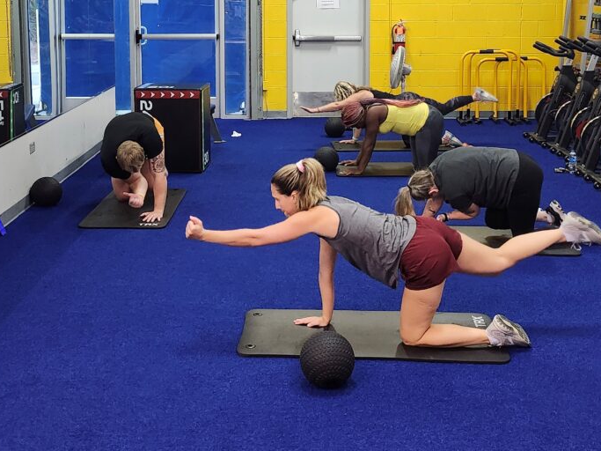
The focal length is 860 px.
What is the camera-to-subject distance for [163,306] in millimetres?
4775

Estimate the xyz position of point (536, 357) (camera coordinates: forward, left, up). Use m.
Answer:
(4.12, -1.13, -0.63)

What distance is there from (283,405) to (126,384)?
73 centimetres

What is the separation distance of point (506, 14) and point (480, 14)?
1.08 feet

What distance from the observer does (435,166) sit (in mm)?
5053

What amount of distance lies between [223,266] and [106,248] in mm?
892

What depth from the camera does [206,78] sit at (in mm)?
11403

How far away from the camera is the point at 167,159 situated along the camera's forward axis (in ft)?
27.1

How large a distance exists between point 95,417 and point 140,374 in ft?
1.41

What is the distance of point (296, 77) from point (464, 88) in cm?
219

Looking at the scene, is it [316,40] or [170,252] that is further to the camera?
[316,40]

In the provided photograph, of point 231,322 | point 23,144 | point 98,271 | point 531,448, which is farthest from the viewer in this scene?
point 23,144

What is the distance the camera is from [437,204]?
16.8 feet

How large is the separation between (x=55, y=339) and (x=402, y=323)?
68.1 inches

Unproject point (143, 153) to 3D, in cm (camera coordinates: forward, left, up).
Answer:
(606, 110, 51)

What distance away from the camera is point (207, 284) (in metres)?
5.16

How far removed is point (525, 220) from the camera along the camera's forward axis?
5.41m

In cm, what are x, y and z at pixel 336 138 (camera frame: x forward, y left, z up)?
(1001, -42, 101)

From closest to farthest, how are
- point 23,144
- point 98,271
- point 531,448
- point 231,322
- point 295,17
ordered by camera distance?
point 531,448 < point 231,322 < point 98,271 < point 23,144 < point 295,17

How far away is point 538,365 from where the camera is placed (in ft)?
13.2

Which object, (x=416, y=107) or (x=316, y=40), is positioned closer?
(x=416, y=107)

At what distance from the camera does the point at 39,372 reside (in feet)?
12.9

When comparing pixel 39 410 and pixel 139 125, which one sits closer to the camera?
pixel 39 410
